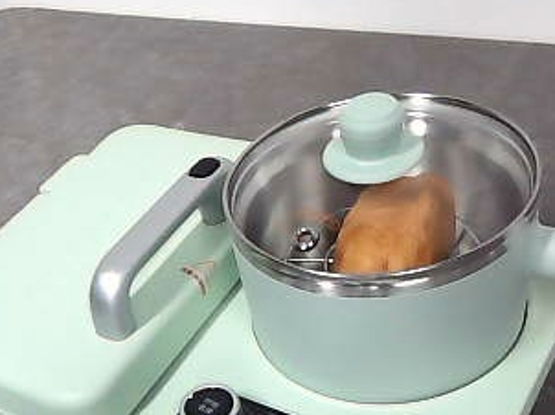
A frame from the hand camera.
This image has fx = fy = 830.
**Question:** After rotating the photo 90 degrees clockwise, is the chrome handle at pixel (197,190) lower or higher than the lid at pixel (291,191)?
**Answer:** higher

**Question:** To stack the lid on top of the chrome handle, which way across the picture must the lid be moved, right or left?
**Answer:** left

